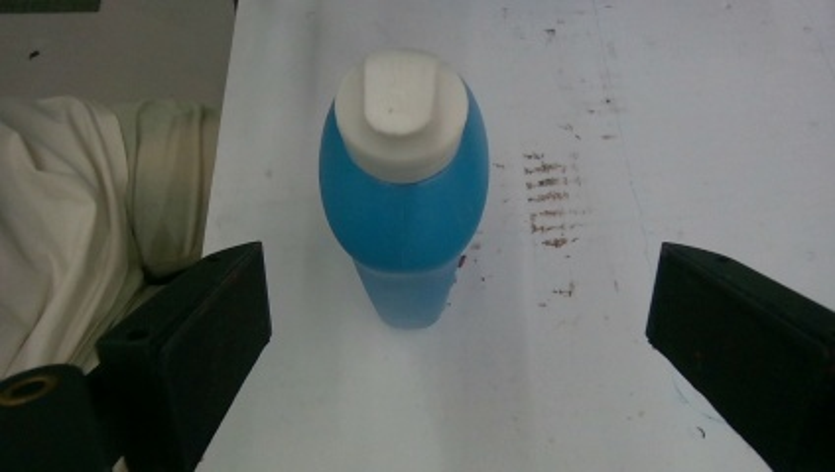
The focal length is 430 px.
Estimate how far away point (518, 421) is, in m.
0.255
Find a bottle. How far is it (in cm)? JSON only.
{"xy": [404, 164], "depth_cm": 10.2}
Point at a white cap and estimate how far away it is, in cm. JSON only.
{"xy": [400, 95], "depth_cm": 9.4}
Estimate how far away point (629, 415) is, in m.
0.256
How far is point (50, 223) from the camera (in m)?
0.356
